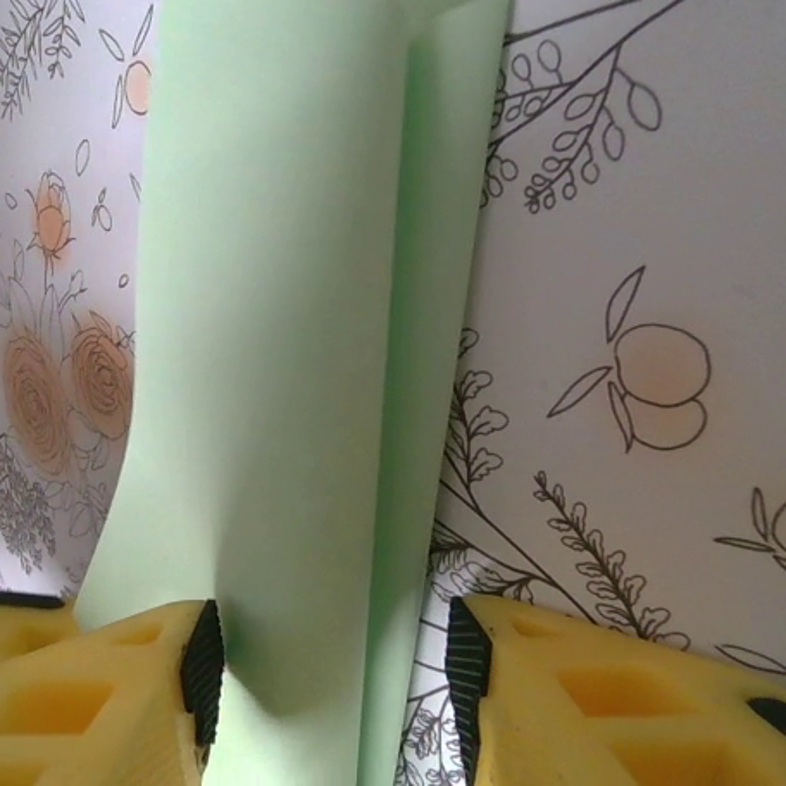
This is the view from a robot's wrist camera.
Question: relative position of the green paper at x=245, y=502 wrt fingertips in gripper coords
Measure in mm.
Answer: 12 mm to the left; 21 mm up; 1 mm forward.

